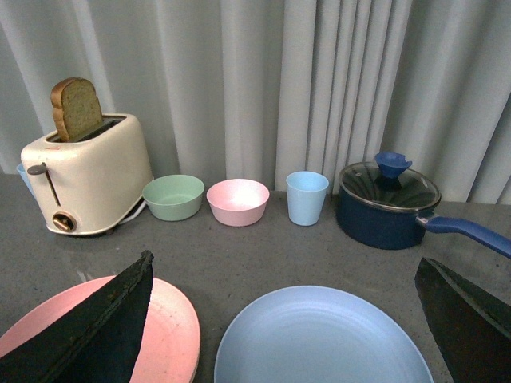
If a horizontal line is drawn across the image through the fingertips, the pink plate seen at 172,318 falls below it.
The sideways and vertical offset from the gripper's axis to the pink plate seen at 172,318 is 11.1 cm left and 25.5 cm down.
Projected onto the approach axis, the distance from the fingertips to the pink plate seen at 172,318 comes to 18.3 cm.
